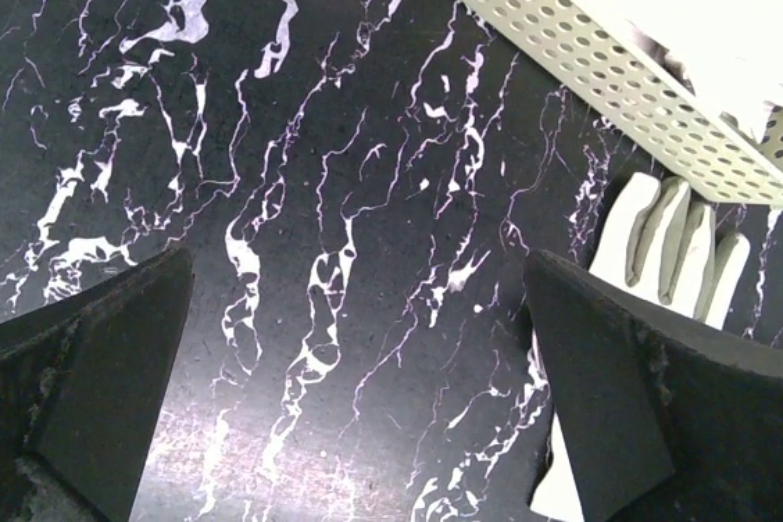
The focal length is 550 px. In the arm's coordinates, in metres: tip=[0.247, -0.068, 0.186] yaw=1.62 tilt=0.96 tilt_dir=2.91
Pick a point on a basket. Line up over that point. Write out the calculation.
Basket: pixel (593, 36)
Going straight down, the gripper lands at: (251, 236)
Error right in the image ≈ 0.185 m
Error up in the image ≈ 0.116 m
Image right, in the arm's axes = (cos(yaw), sin(yaw)) = (cos(1.62), sin(1.62)) = (-0.049, 0.999)
Image up, in the arm's axes = (-sin(yaw), cos(yaw)) = (-0.999, -0.049)
Move = error right × image right + error up × image up = 0.185 × (-0.049, 0.999) + 0.116 × (-0.999, -0.049) = (-0.125, 0.179) m
Target = tip + move = (0.247, -0.068) + (-0.125, 0.179) = (0.122, 0.111) m
Length of the move = √((-0.125)² + 0.179²) = 0.218 m
Lined up to begin with (within 0.02 m)? 0.218 ≥ 0.02, so no
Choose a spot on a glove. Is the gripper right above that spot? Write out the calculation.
Glove: pixel (669, 245)
Going straight down, the gripper lands at: (251, 236)
Error right in the image ≈ 0.304 m
Error up in the image ≈ -0.010 m
Image right, in the arm's axes = (cos(yaw), sin(yaw)) = (cos(1.62), sin(1.62)) = (-0.049, 0.999)
Image up, in the arm's axes = (-sin(yaw), cos(yaw)) = (-0.999, -0.049)
Move = error right × image right + error up × image up = 0.304 × (-0.049, 0.999) + (-0.010) × (-0.999, -0.049) = (-0.005, 0.304) m
Target = tip + move = (0.247, -0.068) + (-0.005, 0.304) = (0.242, 0.236) m
Length of the move = √((-0.005)² + 0.304²) = 0.304 m
Lined up (within 0.02 m)? 0.304 ≥ 0.02, so no
